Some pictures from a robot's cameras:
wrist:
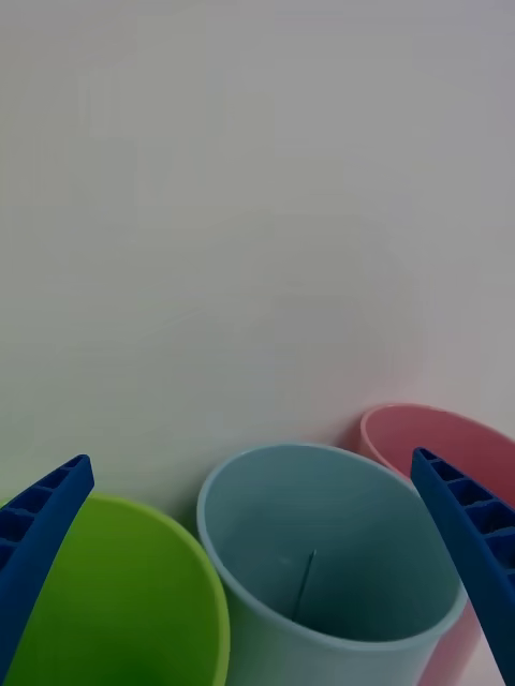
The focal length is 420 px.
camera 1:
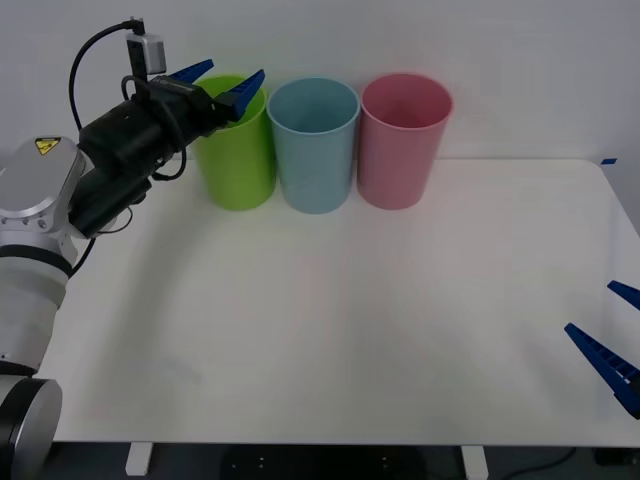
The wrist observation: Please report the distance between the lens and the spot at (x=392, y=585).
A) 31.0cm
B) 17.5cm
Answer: A
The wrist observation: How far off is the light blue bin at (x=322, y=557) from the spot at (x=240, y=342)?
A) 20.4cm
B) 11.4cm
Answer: A
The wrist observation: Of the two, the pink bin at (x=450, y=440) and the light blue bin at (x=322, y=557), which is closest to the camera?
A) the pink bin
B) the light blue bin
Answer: B
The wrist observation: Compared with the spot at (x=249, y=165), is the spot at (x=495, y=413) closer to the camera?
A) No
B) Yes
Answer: A
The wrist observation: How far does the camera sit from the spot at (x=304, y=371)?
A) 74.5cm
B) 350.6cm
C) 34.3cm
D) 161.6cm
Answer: C
